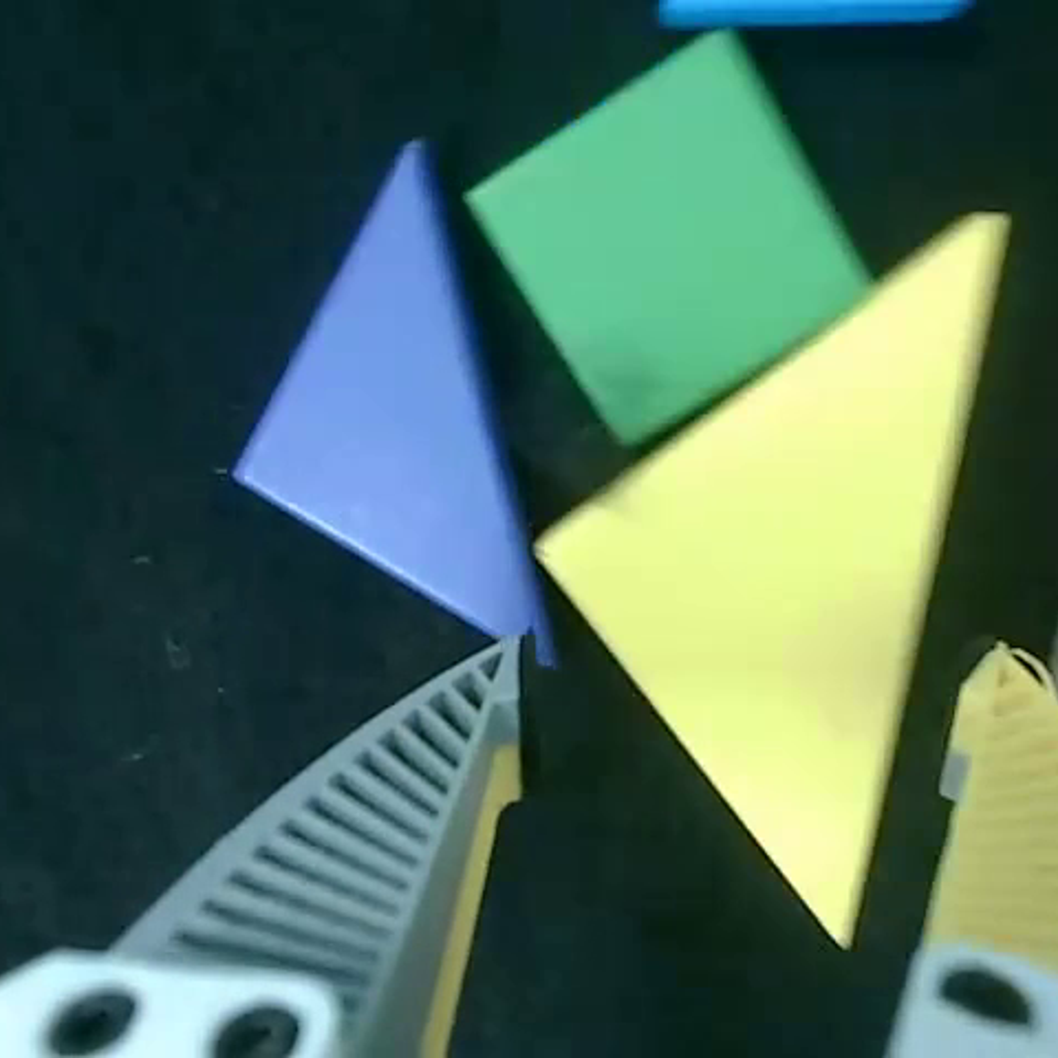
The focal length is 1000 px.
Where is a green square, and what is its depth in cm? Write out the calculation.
Pixel: (673, 241)
Edges: (593, 109), (760, 369)
Apparent span = sqrt((760 - 593)**2 + (369 - 109)**2) = 309 px
Physical span ~ 3.5 cm
Depth = focal length * physical span / apparent span = 1000 * 3.5 / 309 = 11.3 cm
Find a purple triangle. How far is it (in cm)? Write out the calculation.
Pixel: (373, 446)
Edges: (242, 461), (485, 399)
Apparent span = sqrt((485 - 242)**2 + (461 - 399)**2) = 251 px
Physical span ~ 3.1 cm
Depth = focal length * physical span / apparent span = 1000 * 3.1 / 251 = 12.4 cm
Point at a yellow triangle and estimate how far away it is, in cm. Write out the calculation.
Pixel: (750, 571)
Edges: (588, 505), (930, 581)
Apparent span = sqrt((930 - 588)**2 + (581 - 505)**2) = 350 px
Physical span ~ 4.3 cm
Depth = focal length * physical span / apparent span = 1000 * 4.3 / 350 = 12.3 cm
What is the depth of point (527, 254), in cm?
11.6
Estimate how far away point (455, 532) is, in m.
0.125
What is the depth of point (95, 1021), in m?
0.071
